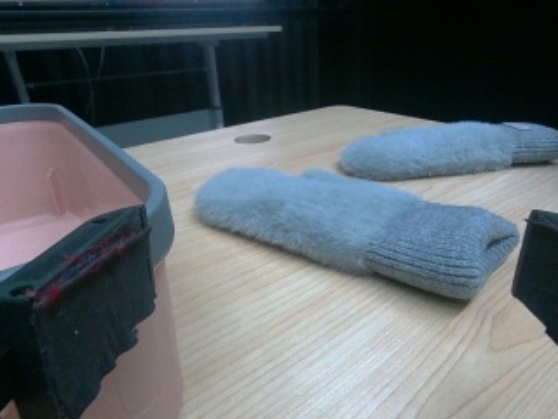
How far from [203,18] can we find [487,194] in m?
0.969

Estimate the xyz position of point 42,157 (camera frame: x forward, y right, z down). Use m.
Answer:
(0.295, -0.180, -0.039)

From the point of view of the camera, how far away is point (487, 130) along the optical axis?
369mm

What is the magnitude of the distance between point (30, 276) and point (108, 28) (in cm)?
110.0

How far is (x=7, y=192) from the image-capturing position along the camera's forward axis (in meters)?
0.295

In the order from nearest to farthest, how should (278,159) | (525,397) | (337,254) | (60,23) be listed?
(525,397) → (337,254) → (278,159) → (60,23)

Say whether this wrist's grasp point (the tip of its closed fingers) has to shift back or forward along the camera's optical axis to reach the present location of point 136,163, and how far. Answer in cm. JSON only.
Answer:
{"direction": "forward", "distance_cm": 3.4}

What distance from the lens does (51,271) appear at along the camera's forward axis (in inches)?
2.31

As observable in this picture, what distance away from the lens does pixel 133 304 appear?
78mm

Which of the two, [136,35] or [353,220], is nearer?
[353,220]

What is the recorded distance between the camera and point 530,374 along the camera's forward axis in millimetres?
153

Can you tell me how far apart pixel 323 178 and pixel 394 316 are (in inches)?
5.81

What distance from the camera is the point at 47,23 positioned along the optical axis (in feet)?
2.995

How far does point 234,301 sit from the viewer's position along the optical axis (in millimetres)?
209

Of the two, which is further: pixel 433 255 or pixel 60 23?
pixel 60 23

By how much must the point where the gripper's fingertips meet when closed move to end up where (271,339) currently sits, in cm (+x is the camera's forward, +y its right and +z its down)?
(6.9, -2.0, 5.6)

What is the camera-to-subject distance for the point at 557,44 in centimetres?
62.4

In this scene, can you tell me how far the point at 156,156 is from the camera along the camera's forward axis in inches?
18.31

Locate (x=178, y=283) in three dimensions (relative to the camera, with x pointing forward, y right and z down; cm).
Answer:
(22.6, -5.9, 4.4)

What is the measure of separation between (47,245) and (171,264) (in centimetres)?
9.9

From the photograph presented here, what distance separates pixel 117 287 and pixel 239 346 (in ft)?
0.388

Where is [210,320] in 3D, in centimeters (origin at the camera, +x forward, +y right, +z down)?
(19.6, -3.5, 5.7)

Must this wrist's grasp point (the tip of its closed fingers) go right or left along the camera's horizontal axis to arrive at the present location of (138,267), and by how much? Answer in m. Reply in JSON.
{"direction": "left", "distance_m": 0.045}

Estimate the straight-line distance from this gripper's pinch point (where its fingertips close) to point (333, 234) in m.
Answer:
0.121

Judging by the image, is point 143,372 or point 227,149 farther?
point 227,149

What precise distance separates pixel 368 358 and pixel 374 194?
125 mm

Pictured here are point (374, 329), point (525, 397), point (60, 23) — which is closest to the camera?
point (525, 397)
